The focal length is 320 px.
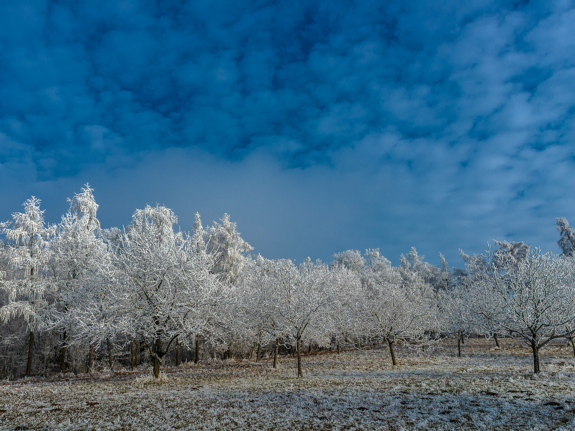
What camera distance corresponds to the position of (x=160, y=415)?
1184 cm

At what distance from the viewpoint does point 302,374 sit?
23.1m

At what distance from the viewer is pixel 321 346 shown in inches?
1776

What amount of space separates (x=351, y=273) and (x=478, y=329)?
99.6 ft

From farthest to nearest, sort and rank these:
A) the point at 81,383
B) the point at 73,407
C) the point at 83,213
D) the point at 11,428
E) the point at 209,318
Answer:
the point at 83,213 → the point at 209,318 → the point at 81,383 → the point at 73,407 → the point at 11,428

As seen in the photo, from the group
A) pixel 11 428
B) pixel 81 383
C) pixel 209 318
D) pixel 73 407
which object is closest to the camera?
pixel 11 428

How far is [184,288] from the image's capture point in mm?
21436

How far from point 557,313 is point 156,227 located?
32.2 m

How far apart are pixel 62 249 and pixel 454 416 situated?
101ft

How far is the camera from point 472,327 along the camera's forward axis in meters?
29.6

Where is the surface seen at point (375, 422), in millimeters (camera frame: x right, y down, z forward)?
(2999, 7081, 10806)

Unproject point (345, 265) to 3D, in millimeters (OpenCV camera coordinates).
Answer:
(13889, 12182, 75602)

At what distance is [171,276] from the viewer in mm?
20727

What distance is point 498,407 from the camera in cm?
1238

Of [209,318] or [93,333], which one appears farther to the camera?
[209,318]

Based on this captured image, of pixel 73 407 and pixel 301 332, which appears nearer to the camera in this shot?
pixel 73 407

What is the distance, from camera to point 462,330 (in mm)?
37808

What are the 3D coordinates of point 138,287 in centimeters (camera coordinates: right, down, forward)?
(-951, 466, 2041)

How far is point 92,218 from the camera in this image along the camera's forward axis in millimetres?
31651

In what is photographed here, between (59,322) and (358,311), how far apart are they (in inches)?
1142

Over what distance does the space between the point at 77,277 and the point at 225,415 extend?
74.9 ft

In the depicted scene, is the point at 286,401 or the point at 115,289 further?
the point at 115,289

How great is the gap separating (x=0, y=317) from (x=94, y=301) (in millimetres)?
9208
